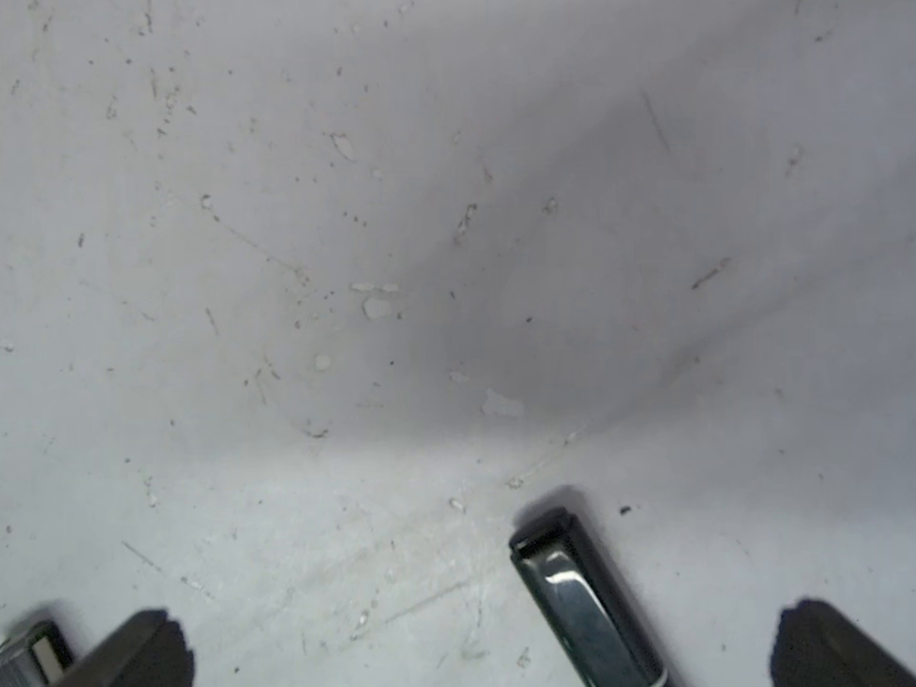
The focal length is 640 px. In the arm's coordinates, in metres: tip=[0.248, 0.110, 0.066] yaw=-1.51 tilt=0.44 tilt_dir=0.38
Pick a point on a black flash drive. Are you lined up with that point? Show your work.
Black flash drive: at (557, 560)
Where the gripper would land: (512, 502)
Offset right in the picture ≈ 0.011 m
Offset up in the picture ≈ -0.009 m
Picture right, in the arm's axes = (cos(yaw), sin(yaw)) = (cos(-1.51), sin(-1.51)) = (0.061, -0.998)
Picture up, in the arm's axes = (-sin(yaw), cos(yaw)) = (0.998, 0.061)
Move = offset right × picture right + offset up × picture up = 0.011 × (0.061, -0.998) + (-0.009) × (0.998, 0.061) = (-0.008, -0.012) m
Goal = tip + move = (0.248, 0.110) + (-0.008, -0.012) = (0.240, 0.098) m
Distance to move = √((-0.008)² + (-0.012)²) = 0.014 m
Lined up (within 0.02 m)? 0.014 < 0.02, so yes
